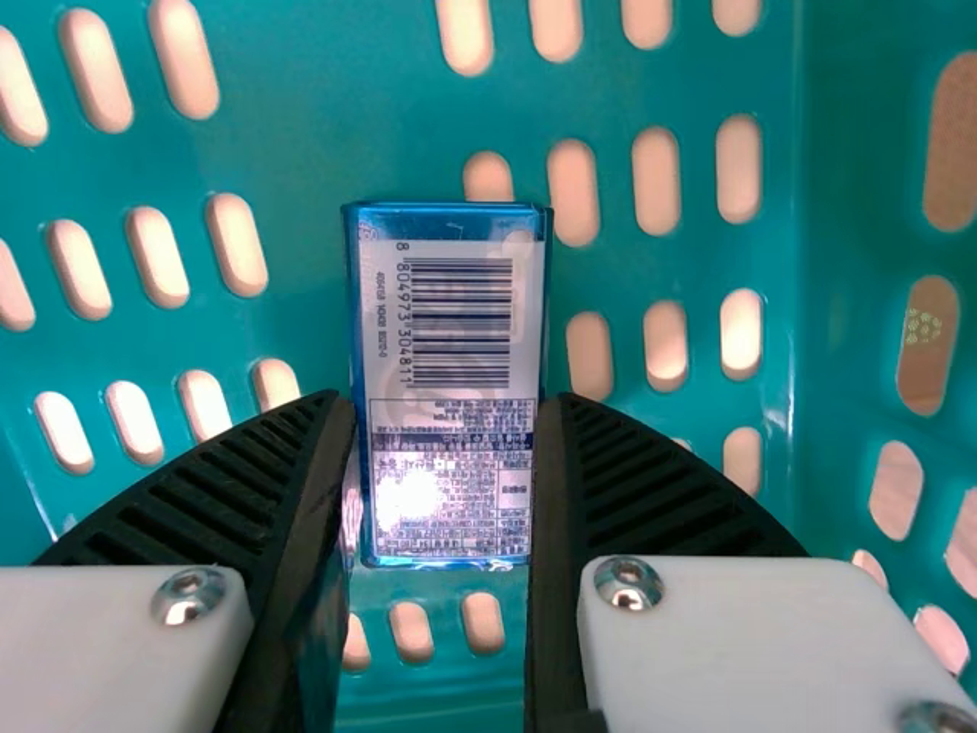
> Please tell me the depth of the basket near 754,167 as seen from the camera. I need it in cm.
It's 12.5 centimeters away.
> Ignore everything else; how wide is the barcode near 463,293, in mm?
About 19 millimeters, judging by the image.
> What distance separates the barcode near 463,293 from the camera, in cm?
Maybe 11.7 centimeters.
